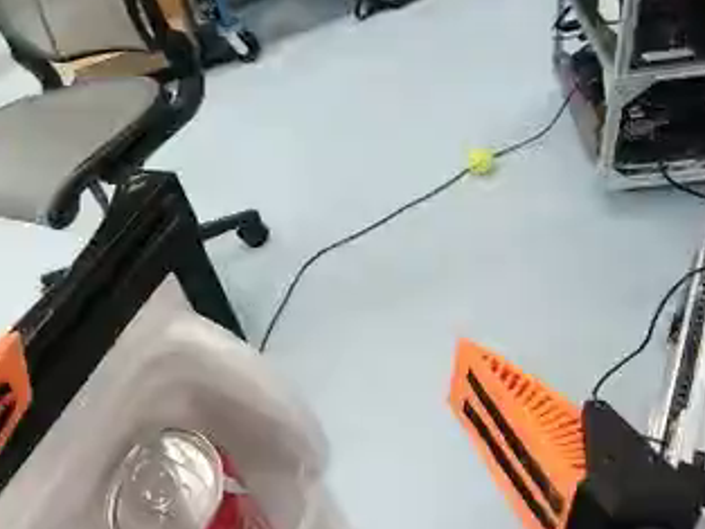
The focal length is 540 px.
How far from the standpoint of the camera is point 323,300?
49.90 inches

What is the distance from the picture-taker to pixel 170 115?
962mm

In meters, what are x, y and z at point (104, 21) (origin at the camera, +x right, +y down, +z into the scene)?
(-0.481, -0.479, 0.958)

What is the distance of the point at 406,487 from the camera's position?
0.960 m

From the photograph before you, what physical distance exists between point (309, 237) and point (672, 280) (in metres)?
0.756

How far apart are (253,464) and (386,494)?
744mm

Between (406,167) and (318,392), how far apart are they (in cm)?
72.9

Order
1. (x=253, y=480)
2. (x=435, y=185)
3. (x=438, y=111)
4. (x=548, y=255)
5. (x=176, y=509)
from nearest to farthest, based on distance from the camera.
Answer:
(x=176, y=509)
(x=253, y=480)
(x=548, y=255)
(x=435, y=185)
(x=438, y=111)

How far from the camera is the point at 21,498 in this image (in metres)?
0.182

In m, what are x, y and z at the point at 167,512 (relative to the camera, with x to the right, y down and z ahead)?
(-0.074, 0.099, 0.210)

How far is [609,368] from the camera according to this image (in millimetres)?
1065

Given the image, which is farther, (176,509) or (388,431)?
(388,431)

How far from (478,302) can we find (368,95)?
951mm

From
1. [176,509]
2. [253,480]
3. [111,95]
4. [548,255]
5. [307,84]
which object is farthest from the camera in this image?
[307,84]

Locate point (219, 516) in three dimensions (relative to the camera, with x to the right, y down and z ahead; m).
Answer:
(-0.053, 0.099, 0.212)

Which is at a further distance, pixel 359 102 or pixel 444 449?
pixel 359 102

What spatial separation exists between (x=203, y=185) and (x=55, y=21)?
2.369ft

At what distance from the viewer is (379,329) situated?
119.0 centimetres

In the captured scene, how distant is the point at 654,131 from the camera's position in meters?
1.293

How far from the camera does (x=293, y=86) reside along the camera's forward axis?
2006 millimetres

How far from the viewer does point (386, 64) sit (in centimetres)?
199.2

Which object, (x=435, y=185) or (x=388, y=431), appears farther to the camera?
(x=435, y=185)

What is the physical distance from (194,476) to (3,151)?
929 millimetres
